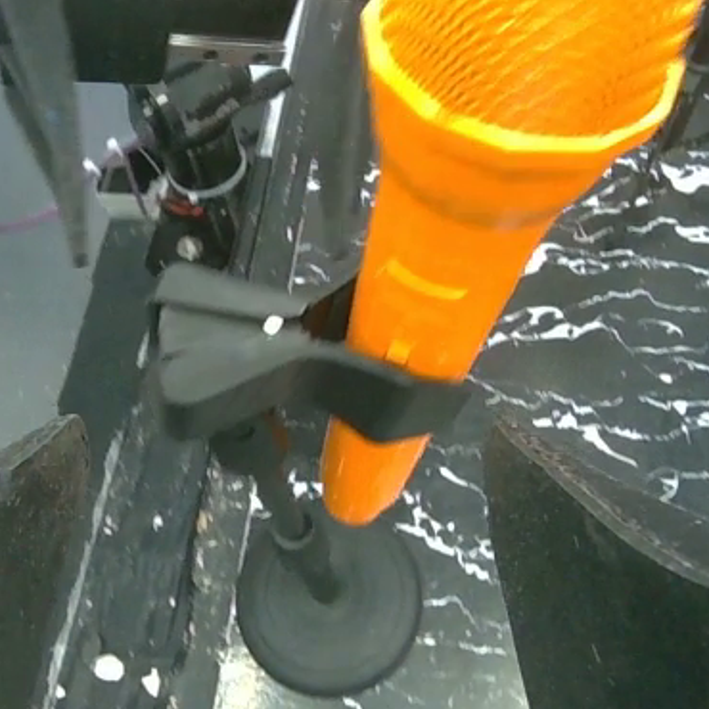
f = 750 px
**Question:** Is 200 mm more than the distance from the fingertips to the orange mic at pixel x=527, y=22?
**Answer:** yes

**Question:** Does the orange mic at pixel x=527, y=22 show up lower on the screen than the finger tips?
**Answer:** no

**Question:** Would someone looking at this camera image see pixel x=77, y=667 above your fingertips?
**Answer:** no

